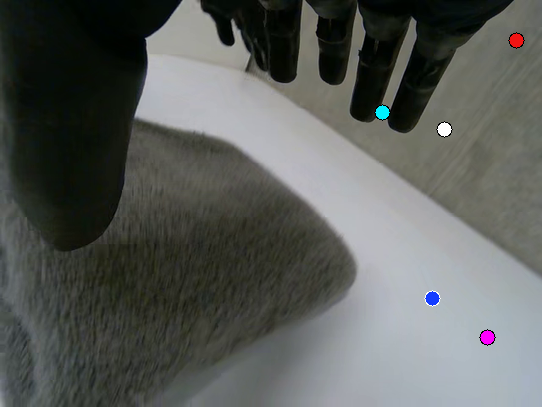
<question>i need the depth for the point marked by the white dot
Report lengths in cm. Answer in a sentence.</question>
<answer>Along the camera's viewing axis, the point marked by the white dot is 58.8 cm out.</answer>
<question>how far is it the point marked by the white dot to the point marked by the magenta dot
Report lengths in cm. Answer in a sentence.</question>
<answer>Measured in 3D, the distance from the point marked by the white dot to the point marked by the magenta dot is 36.9 cm.</answer>
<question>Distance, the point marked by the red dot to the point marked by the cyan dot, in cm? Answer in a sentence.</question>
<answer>Measured in 3D, the distance from the point marked by the red dot to the point marked by the cyan dot is 23.0 cm.</answer>
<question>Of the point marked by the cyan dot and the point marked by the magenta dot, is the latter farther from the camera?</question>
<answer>no</answer>
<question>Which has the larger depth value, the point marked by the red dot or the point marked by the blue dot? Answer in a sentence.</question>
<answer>In terms of distance to the camera, between the point marked by the red dot and the point marked by the blue dot the larger belongs to the point marked by the red dot.</answer>
